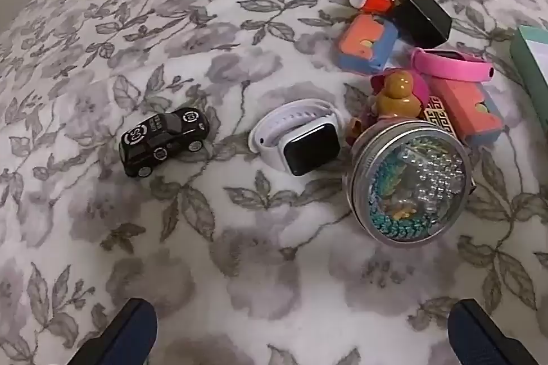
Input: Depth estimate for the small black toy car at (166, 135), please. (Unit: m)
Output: roughly 0.227 metres
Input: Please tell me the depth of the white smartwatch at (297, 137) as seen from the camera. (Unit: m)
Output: roughly 0.205 metres
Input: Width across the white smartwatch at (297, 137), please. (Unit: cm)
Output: roughly 5.8 centimetres
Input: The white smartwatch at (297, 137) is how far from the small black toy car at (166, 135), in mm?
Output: roughly 96 millimetres
